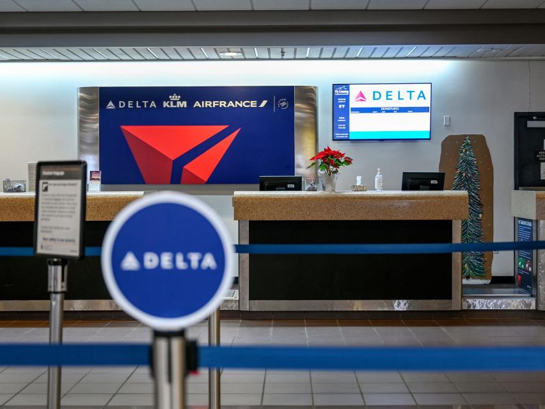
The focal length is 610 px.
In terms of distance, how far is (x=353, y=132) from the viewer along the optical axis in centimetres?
784

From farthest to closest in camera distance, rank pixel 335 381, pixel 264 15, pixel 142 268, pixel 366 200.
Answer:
1. pixel 264 15
2. pixel 366 200
3. pixel 335 381
4. pixel 142 268

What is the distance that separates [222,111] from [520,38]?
362 centimetres

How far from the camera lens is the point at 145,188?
26.2 feet

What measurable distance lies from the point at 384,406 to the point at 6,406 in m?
2.04

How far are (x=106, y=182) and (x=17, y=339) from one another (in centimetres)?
343

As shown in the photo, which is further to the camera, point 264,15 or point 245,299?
point 264,15

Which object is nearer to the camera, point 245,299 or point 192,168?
point 245,299

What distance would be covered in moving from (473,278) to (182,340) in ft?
23.7

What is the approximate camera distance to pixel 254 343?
4.61 m

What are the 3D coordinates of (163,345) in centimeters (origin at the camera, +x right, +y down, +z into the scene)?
(-23, 30, 127)

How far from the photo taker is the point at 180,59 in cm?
758

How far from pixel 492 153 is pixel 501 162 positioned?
165 mm

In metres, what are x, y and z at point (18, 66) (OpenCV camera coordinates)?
(-3.33, -1.81, 7.99)

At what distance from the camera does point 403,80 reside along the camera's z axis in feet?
25.7

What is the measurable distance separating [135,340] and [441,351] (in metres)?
3.78

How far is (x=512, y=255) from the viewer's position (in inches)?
316

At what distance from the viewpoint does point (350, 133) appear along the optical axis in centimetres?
784

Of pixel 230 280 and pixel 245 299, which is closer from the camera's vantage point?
pixel 230 280

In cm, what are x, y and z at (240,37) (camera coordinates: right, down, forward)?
(-35, -183, 664)

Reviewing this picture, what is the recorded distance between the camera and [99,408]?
3275 mm

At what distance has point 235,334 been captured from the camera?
491 cm

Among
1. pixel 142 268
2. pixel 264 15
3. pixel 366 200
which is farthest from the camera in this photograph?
pixel 264 15
